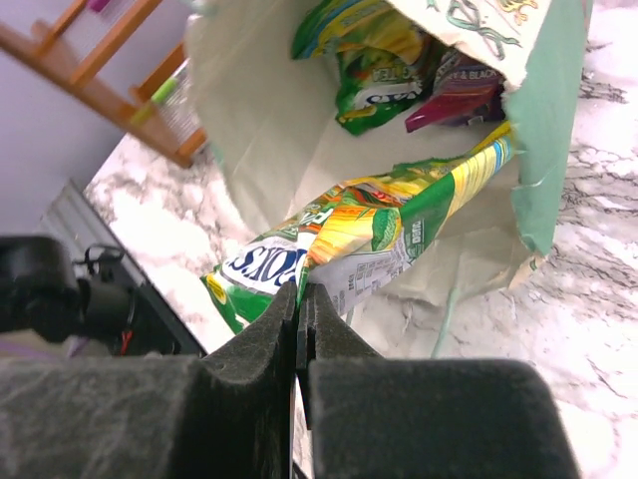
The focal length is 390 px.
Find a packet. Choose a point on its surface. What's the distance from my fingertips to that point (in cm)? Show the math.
Where the fingertips would meet: pixel (302, 289), depth ≈ 14.9 cm
Packet: pixel (364, 232), depth ≈ 14.1 cm
Forward = object depth − fingertip depth = 14.1 − 14.9 = -0.8 cm
Right of the fingertips ≈ 2.2 cm
Down from the fingertips ≈ -2.2 cm
Distance = √(forward² + right² + down²) = √((-0.8)² + 2.2² + (-2.2)²) = 3.2 cm
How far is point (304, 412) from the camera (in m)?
0.049
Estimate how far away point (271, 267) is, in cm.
15.3
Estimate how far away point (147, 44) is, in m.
0.581
